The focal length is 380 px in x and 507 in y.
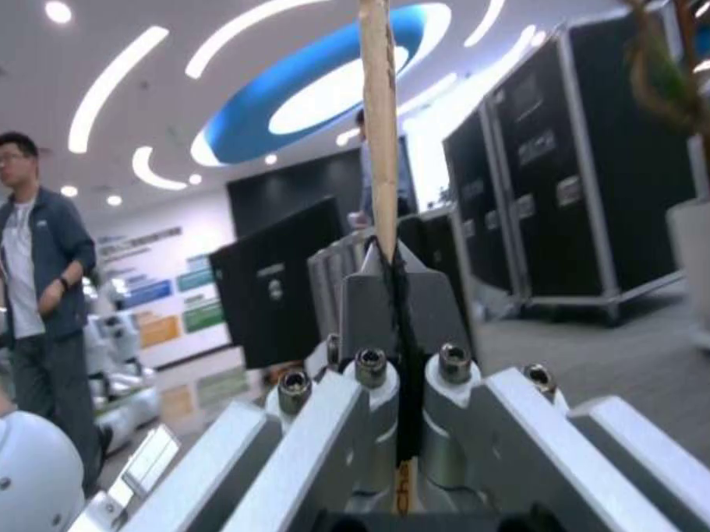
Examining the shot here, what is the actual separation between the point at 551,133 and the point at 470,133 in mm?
808

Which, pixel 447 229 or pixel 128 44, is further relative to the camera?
pixel 128 44

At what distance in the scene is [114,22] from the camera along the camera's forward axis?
3377 mm

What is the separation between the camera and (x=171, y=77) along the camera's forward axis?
13.866 ft

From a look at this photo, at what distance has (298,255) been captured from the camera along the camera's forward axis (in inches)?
117.95

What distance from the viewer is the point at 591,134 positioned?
2112 mm

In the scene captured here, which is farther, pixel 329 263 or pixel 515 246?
pixel 515 246

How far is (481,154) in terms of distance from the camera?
9.517 ft

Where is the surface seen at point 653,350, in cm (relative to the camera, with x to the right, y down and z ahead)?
(145.6, 30.8, 182.9)

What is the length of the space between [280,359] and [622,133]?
263.5 cm

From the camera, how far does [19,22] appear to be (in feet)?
9.95

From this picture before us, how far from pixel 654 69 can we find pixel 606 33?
828mm

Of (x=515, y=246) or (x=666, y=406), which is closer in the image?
(x=666, y=406)

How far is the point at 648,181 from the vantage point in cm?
218.8

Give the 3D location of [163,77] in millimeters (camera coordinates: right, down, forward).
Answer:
(-2119, -1567, 4156)

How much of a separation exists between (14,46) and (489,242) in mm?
4146

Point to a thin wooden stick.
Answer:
(381, 134)

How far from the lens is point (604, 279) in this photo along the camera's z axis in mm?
2076
